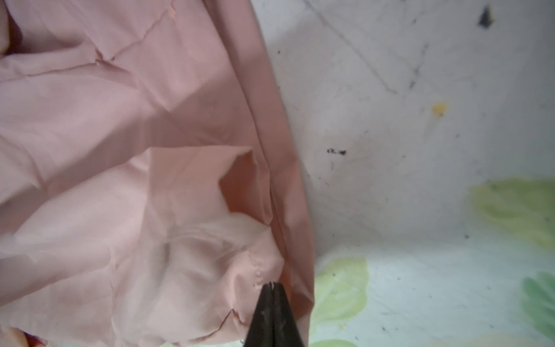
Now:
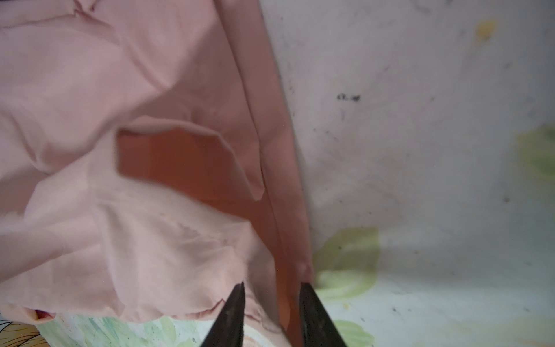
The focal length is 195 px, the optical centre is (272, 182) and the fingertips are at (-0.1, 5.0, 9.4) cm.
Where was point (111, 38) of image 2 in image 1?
[129, 83]
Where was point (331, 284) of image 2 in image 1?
[327, 307]
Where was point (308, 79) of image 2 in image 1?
[302, 135]
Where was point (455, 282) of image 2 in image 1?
[433, 305]
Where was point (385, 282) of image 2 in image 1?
[374, 304]
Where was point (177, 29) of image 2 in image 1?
[195, 79]
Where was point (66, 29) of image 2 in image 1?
[87, 77]
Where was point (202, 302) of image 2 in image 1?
[212, 322]
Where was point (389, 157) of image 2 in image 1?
[372, 200]
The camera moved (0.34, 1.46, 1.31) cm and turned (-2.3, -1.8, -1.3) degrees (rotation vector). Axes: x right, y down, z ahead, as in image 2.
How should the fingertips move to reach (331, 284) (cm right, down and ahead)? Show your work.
In image 1: (327, 307)
Lens distortion: small, but non-square pixels can throw off triangulation
Estimated depth ≈ 10.7 cm
Right of the camera ≈ 3.2 cm
Down from the camera ≈ 5.2 cm
From the fingertips = (right, down, depth) − fingertips = (3.2, 5.2, 10.7) − (-0.1, 5.0, 9.4) = (3.3, 0.2, 1.3) cm
Between the fingers? maybe
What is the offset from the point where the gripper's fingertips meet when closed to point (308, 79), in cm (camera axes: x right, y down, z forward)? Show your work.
In image 1: (302, 135)
Lens distortion: small
Without the rotation = (302, 135) rotated by (2.3, 1.8, 1.3) degrees = (310, 127)
Parallax in y = 127 − 79 = 48 px
Pixels from centre = 127 − 182 = -55 px
Depth = (focal length × move down − pixels from centre × move ahead) / parallax = (195 × 1.46 − (-55) × 1.31) / 48 = (284.7 − (-72.05)) / 48 = 356.75 / 48 = 7.4 cm
Right of the camera ≈ 1.4 cm
Down from the camera ≈ -3.7 cm
From the fingertips = (right, down, depth) − fingertips = (1.4, -3.7, 7.4) − (-0.1, 5.0, 9.4) = (1.5, -8.7, -2.0) cm
Between the fingers? no
